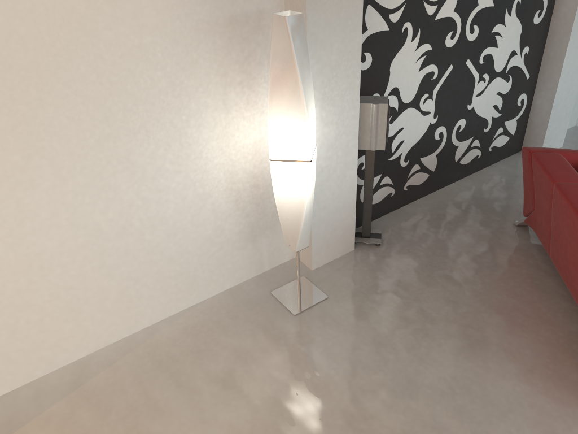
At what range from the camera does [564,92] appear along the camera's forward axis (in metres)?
4.62

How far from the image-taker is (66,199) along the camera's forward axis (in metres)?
2.51

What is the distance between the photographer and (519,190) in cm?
438

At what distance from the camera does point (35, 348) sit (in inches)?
109

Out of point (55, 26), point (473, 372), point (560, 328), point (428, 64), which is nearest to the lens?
point (55, 26)

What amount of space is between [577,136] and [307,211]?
12.5 ft

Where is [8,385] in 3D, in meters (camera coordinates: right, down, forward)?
(-1.55, 0.93, 2.76)

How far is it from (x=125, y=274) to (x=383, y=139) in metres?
1.84

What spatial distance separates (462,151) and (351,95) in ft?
5.79

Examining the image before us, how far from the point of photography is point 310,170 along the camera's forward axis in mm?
2701

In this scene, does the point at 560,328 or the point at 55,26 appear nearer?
the point at 55,26

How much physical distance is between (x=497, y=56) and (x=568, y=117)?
4.31ft

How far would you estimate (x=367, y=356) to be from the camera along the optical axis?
288 centimetres

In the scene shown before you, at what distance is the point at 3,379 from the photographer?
2.73 metres

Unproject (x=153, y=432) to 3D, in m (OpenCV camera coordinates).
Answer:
(-0.69, 1.09, 2.53)

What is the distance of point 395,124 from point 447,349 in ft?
5.51

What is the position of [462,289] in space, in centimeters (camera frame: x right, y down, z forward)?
(115, 48, 333)

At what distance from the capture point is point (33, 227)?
2471 mm

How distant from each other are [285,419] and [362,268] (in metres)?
1.31

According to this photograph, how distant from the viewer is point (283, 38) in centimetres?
239

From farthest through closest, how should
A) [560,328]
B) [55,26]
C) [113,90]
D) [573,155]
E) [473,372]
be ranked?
1. [573,155]
2. [560,328]
3. [473,372]
4. [113,90]
5. [55,26]

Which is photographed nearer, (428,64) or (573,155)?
(573,155)

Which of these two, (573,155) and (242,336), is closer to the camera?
(242,336)
